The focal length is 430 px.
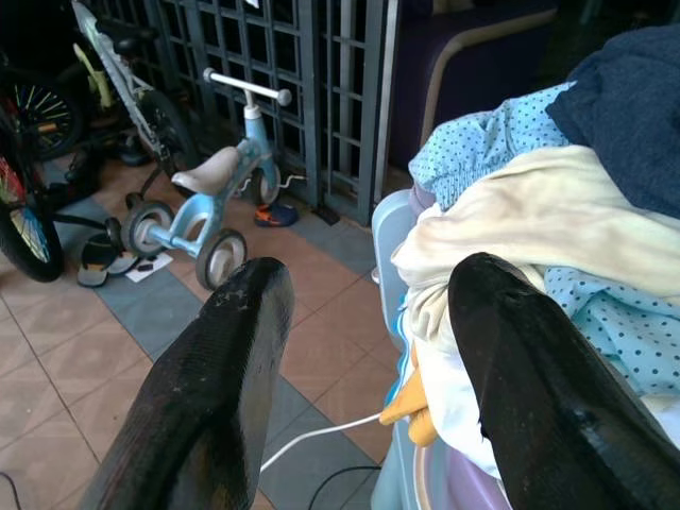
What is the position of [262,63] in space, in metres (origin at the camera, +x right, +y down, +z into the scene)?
(-0.249, -0.582, 1.291)

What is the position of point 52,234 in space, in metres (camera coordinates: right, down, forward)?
(-0.812, -0.060, 1.180)

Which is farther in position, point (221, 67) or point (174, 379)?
point (221, 67)

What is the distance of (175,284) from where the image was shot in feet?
3.884

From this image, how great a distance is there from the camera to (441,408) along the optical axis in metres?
0.269

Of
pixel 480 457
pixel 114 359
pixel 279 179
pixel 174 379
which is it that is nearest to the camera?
pixel 174 379

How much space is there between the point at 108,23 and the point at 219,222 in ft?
2.477

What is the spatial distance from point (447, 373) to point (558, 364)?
21.7cm

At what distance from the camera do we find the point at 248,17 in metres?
1.239

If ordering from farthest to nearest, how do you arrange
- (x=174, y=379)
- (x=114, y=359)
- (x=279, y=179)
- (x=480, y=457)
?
(x=279, y=179)
(x=114, y=359)
(x=480, y=457)
(x=174, y=379)

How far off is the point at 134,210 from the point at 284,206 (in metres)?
0.433

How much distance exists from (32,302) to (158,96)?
2.214 ft

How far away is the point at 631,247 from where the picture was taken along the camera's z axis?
20.8cm

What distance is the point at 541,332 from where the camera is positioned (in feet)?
0.221

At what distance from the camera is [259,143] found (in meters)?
1.269

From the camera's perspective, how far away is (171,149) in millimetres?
1374

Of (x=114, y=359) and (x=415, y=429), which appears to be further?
(x=114, y=359)

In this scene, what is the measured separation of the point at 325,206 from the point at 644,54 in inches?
46.03

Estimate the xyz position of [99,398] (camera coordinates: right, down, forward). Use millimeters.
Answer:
(-554, 323, 959)

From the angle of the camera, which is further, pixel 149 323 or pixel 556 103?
pixel 149 323

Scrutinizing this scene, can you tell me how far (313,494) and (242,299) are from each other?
913 mm

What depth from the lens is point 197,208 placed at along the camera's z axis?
3.851 ft

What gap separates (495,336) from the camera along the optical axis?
0.255ft
